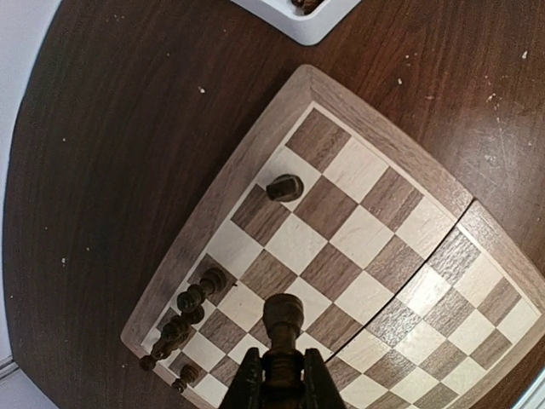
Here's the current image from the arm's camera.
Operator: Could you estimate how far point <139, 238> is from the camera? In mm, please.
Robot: About 238 mm.
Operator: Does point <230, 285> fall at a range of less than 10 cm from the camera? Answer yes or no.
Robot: No.
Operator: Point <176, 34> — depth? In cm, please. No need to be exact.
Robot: About 21 cm.
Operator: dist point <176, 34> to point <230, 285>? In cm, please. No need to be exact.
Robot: About 22 cm.
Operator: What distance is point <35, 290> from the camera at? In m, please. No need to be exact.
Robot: About 0.29 m.
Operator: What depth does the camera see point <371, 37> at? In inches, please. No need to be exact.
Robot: About 7 in.
